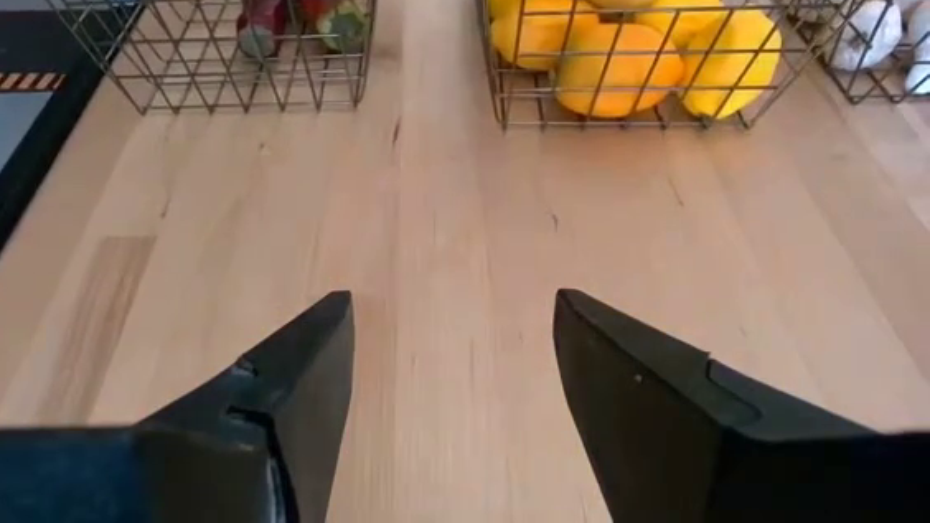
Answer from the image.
Question: Without touching the camera, which way should the yellow lemon at pixel (675, 0) be moved sideways so that it's centred horizontally in the frame? Answer in JSON.
Answer: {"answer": "left"}

Question: After the gripper moves 10 cm in its pointing direction, are the fingertips short of the point level with the yellow lemon at pixel (675, 0)? Answer in JSON.
Answer: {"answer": true}

